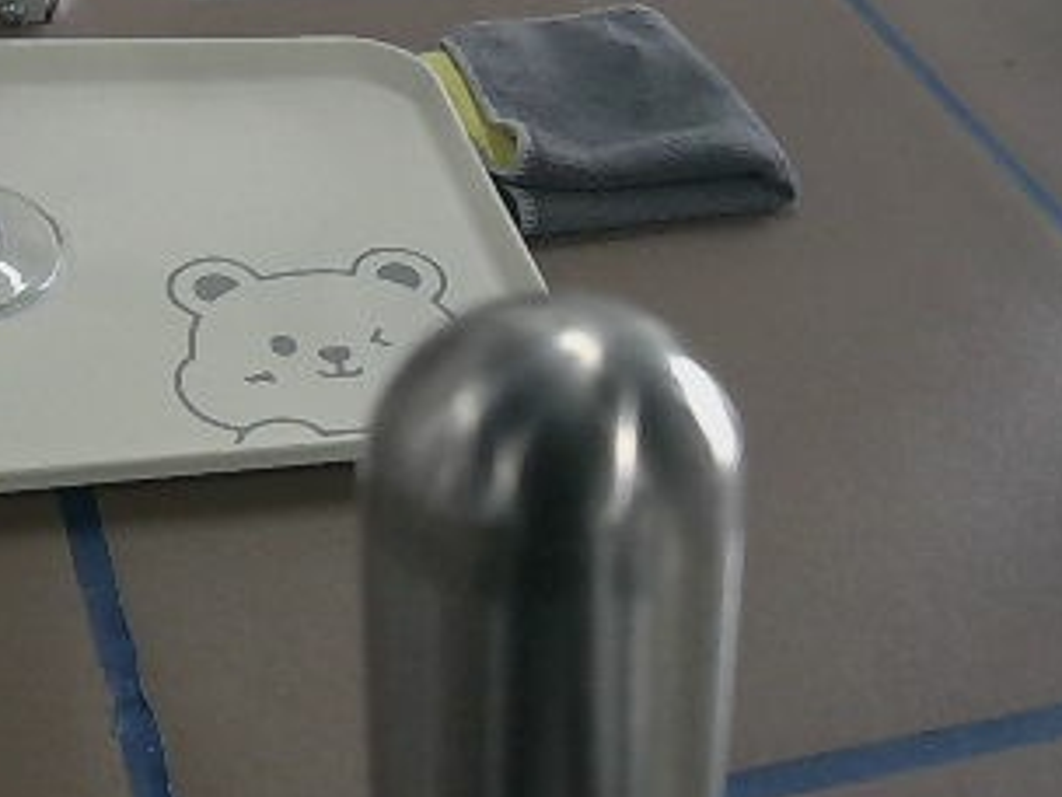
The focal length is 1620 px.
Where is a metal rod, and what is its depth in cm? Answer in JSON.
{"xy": [557, 515], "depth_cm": 9.0}
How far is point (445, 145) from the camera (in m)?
0.598
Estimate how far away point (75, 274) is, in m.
0.517
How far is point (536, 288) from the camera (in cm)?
52.8
